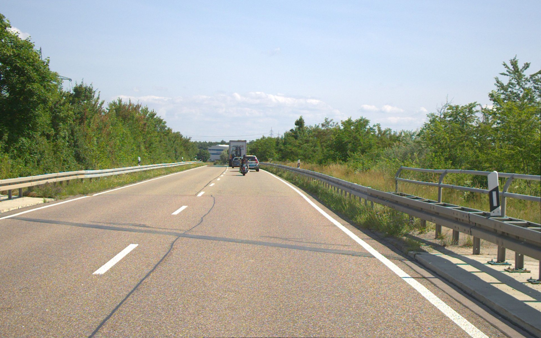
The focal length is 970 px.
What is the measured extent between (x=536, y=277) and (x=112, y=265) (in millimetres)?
5524

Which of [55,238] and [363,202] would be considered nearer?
[55,238]

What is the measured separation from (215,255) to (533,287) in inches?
216

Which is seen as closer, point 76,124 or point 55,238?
point 55,238

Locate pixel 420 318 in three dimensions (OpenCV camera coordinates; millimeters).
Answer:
(1433, 1441, 9133)

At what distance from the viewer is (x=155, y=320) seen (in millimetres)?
8879

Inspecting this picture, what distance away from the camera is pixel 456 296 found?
1053 centimetres

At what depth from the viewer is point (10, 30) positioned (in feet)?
141

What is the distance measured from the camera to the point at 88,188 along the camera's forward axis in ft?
119

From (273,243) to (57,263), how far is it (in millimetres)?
4490

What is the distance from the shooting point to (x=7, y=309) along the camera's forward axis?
940 cm

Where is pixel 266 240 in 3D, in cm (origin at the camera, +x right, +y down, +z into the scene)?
(-5, 135, 1733)

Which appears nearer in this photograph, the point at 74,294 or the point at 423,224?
the point at 74,294

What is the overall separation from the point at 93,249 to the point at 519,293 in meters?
7.50

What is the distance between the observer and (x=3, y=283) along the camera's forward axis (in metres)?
11.4

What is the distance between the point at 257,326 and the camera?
28.3 feet

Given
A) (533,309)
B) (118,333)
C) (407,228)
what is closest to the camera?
(118,333)

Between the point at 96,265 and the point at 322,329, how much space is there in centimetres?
559

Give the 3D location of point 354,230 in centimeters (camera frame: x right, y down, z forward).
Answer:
(179, 134, 2001)

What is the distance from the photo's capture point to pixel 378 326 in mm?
8806

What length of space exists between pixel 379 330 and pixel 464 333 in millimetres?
733

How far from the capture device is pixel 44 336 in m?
8.03

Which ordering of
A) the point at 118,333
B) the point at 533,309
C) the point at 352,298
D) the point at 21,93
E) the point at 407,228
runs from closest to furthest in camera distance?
the point at 118,333 → the point at 533,309 → the point at 352,298 → the point at 407,228 → the point at 21,93
